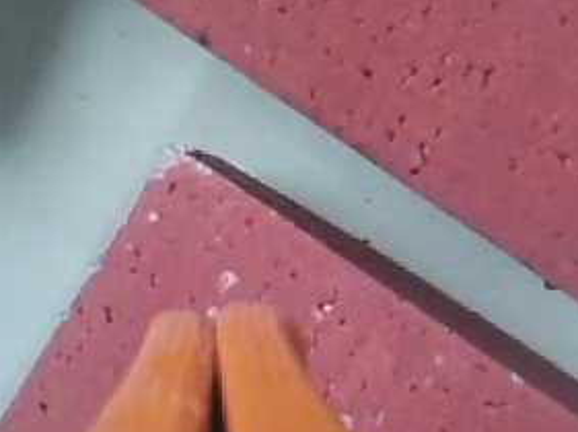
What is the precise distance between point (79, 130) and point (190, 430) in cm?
17.4

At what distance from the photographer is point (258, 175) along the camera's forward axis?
0.812ft

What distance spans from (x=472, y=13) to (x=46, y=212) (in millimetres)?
130

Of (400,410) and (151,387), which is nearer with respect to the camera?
(151,387)

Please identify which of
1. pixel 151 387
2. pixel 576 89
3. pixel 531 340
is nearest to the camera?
pixel 151 387

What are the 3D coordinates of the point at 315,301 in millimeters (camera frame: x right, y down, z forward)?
(5, 16, 197)

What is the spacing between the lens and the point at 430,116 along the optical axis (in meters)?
0.174

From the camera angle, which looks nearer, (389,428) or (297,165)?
(389,428)

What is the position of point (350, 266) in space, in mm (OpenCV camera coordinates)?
(12, 9, 196)

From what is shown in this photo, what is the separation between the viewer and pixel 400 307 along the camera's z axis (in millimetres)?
196

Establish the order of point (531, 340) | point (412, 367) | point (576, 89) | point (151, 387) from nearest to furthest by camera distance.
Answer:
point (151, 387)
point (576, 89)
point (412, 367)
point (531, 340)

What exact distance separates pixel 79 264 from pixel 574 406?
0.399ft

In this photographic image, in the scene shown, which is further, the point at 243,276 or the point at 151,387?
the point at 243,276

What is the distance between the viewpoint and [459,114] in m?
0.174

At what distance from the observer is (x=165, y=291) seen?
20.0cm

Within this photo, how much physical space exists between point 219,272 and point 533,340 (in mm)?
84

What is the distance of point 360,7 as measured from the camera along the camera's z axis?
0.554ft

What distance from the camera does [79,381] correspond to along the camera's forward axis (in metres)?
0.204

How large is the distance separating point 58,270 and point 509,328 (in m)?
0.110

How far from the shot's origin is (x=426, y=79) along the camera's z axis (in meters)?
0.173

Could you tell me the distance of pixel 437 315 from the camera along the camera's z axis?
20.0cm

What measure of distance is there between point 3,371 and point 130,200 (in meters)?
0.055

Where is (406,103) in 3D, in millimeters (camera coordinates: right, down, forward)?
(20, -19, 173)
